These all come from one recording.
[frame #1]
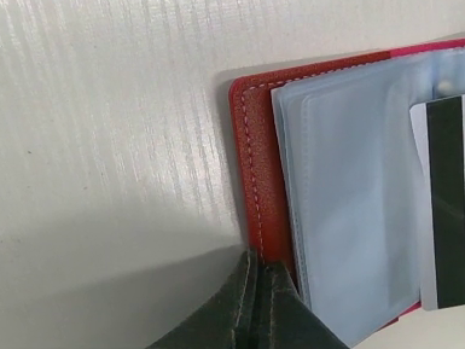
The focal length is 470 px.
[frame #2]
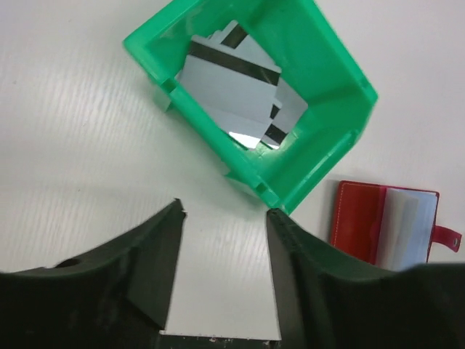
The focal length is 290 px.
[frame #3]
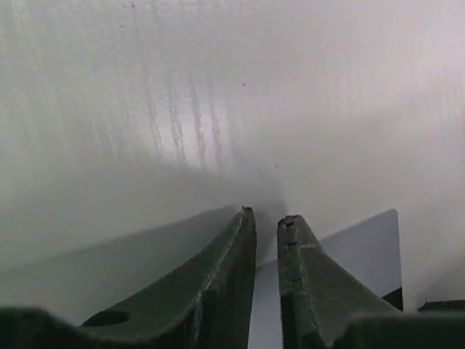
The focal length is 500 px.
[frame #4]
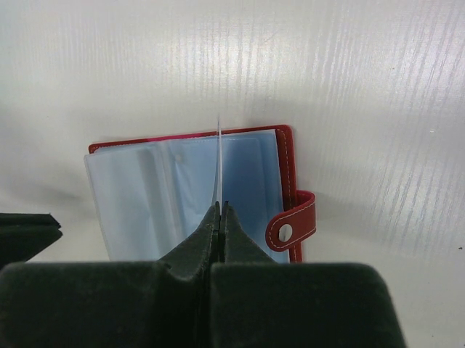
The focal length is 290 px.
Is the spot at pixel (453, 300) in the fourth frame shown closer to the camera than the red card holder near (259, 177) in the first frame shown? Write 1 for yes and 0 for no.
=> 0
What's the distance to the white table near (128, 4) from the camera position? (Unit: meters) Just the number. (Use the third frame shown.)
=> 0.124
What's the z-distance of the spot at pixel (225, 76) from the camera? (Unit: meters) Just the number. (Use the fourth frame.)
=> 0.176
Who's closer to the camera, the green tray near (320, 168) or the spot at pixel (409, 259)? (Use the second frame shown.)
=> green tray near (320, 168)
